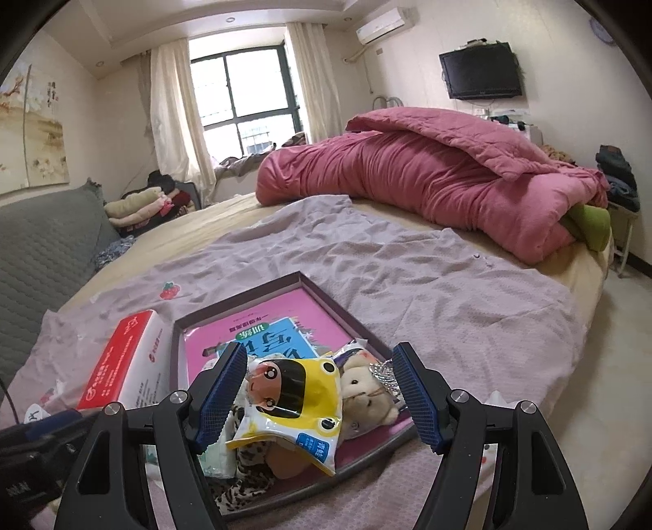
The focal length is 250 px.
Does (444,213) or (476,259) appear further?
(444,213)

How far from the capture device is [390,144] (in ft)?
2.141

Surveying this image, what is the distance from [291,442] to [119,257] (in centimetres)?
149.4

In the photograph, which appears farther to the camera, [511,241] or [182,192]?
[182,192]

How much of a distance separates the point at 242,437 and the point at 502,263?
0.419 meters

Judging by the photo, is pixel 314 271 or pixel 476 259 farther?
pixel 314 271

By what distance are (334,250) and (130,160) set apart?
9.449 ft

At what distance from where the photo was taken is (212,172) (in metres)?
2.346

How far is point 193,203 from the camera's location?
2.323m

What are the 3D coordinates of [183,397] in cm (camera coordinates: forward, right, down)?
(7.0, -4.8, 4.1)

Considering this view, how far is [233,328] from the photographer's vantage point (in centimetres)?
34.8

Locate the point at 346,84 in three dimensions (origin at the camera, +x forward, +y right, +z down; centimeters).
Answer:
(261.8, 33.7, -260.8)

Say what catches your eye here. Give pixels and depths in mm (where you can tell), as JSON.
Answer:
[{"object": "plush bear", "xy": [367, 391], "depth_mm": 160}, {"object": "floor", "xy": [611, 326]}, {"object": "rolled pink quilt", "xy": [428, 184], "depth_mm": 535}, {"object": "yellow packet", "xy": [289, 400], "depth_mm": 148}]

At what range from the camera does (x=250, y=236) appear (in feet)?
2.319

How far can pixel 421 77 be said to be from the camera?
190.1cm

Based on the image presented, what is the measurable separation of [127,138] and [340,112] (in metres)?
2.678

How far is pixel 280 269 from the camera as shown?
18.68 inches

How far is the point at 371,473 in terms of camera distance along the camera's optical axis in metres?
0.150
